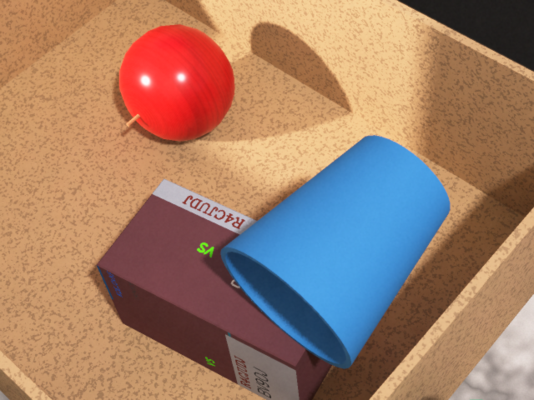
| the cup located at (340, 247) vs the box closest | cup |
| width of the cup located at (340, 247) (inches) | 2.6 |
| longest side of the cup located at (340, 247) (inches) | 4.4 |
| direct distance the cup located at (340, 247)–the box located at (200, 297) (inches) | 4.3 |
